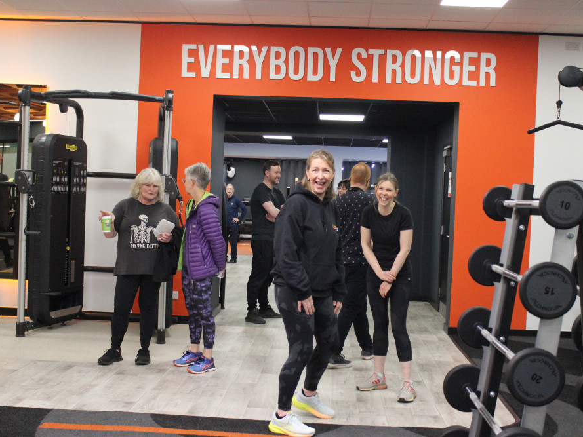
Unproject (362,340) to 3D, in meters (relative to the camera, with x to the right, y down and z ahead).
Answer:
(0.58, 0.99, 4.16)

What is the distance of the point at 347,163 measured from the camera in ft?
48.6

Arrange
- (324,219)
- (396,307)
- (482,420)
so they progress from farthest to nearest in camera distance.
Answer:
(396,307), (324,219), (482,420)

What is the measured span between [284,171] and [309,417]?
39.6 ft

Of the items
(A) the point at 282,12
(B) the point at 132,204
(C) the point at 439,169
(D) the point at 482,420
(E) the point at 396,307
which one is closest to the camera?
(D) the point at 482,420

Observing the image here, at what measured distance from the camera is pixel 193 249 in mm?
3541

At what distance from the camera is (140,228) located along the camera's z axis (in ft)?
12.2

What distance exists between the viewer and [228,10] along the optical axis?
4703 mm

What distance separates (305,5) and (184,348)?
3131mm

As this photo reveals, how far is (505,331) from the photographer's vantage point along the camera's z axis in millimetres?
1991

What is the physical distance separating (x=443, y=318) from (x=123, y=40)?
14.6ft

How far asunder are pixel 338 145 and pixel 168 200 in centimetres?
1041

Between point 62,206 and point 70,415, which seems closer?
point 70,415

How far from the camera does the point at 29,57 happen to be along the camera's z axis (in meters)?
5.16

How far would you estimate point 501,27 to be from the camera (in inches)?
189

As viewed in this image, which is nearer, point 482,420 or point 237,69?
point 482,420

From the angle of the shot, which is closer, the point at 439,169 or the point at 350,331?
the point at 350,331

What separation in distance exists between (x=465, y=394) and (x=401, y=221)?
129 cm

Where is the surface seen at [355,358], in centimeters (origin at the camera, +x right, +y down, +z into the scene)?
(52, 114, 415)

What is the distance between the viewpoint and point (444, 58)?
4.95m

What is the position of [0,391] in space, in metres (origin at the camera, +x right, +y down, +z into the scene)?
(-1.78, 1.06, 3.19)

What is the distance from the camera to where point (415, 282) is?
684 centimetres

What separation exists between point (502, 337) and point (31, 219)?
3748 millimetres
